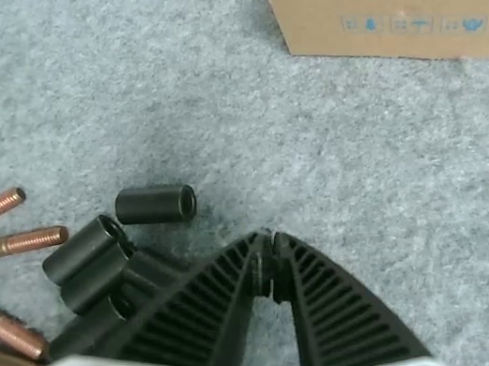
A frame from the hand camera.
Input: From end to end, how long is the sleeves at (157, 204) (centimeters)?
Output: 3.8 centimeters
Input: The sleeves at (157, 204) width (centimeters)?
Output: 1.7 centimeters
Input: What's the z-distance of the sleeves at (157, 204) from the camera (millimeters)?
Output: 196 millimeters
